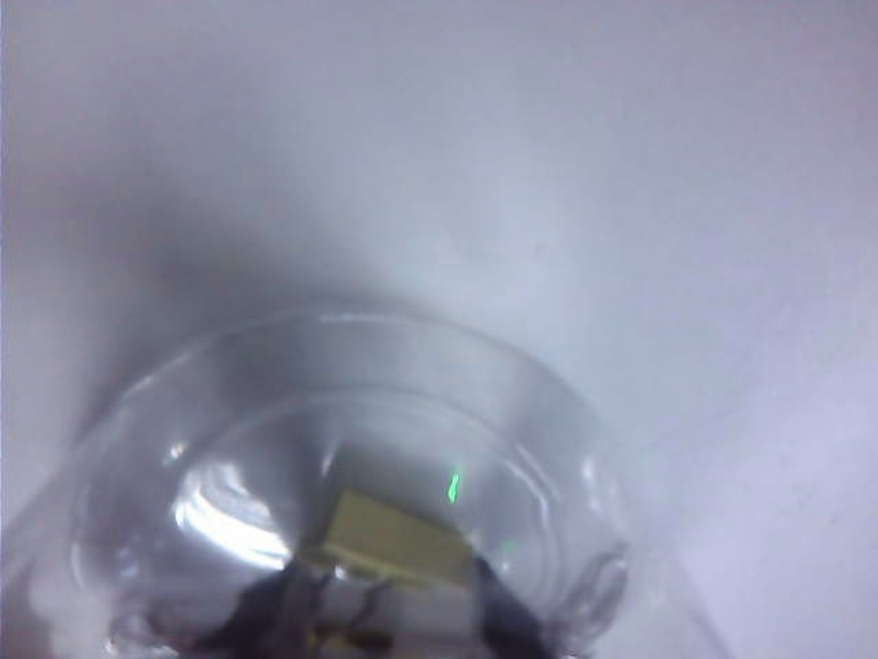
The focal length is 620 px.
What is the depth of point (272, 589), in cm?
8.7
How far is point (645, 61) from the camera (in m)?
0.077
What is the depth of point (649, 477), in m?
0.103
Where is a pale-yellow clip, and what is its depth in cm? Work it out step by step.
Location: (399, 540)
Edge pixels: (331, 520), (471, 576)
Size in the image = sqrt((471 - 331)**2 + (576 - 520)**2) = 151 px
Real size ~ 2.6 cm
Distance = focal length * real size / size in the image = 620 * 2.6 / 151 = 10.7 cm
